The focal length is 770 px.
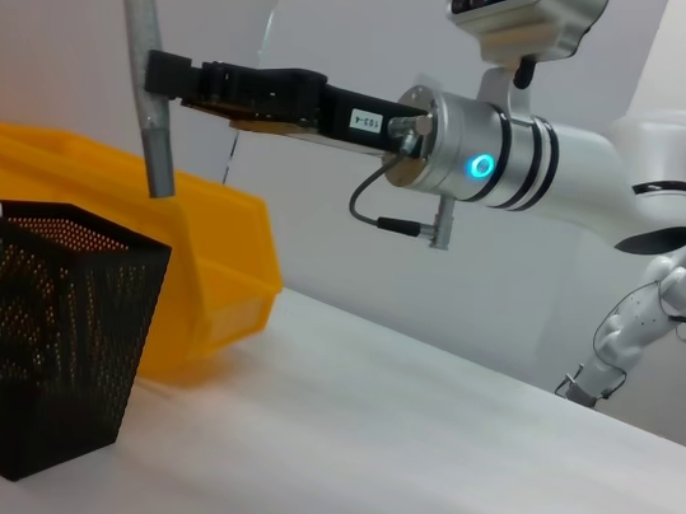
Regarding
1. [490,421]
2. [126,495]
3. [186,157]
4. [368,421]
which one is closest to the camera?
[126,495]

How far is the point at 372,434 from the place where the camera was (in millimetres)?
536

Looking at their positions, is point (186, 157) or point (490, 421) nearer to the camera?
point (490, 421)

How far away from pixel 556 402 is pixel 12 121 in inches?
21.77

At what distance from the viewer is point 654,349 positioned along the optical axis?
2.374 meters

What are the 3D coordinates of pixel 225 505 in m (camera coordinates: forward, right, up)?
(0.384, -0.058, -0.123)

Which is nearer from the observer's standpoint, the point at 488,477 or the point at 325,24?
the point at 488,477

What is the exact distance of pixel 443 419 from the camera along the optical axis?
61.7cm

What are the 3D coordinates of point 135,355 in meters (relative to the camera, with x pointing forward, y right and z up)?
(0.397, -0.107, -0.051)

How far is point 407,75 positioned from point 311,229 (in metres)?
0.206

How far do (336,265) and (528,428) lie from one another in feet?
1.048

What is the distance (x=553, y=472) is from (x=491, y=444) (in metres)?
0.047

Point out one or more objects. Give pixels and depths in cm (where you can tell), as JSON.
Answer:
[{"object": "knife", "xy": [143, 23]}, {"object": "holder", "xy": [27, 330], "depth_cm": 33.9}]

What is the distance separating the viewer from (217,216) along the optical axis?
605mm

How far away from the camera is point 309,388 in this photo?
23.12 inches

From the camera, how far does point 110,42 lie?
0.655 meters

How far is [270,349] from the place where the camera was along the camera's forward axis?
0.653 meters

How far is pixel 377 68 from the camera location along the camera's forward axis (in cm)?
87.0
